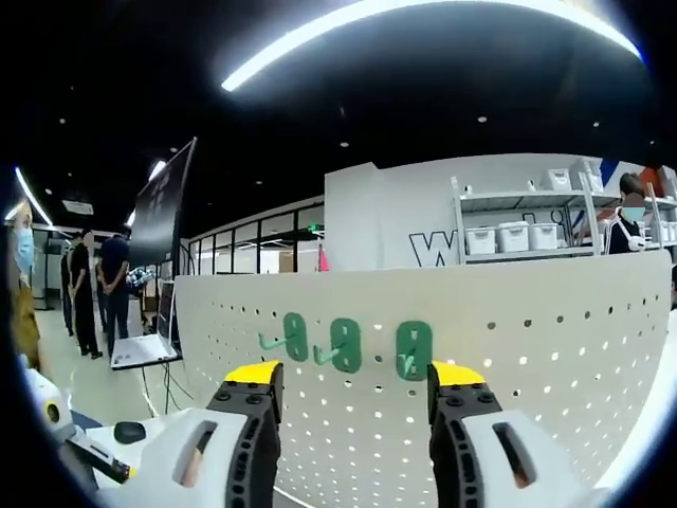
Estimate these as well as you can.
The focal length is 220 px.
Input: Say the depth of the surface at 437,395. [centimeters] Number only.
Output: 7.3
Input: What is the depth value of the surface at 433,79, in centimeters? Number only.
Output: 143.7
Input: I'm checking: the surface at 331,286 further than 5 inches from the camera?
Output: Yes.
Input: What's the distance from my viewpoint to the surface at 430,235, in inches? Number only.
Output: 98.7
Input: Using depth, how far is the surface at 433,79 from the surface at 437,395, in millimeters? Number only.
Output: 2281
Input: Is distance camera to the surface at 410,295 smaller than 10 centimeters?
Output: No.
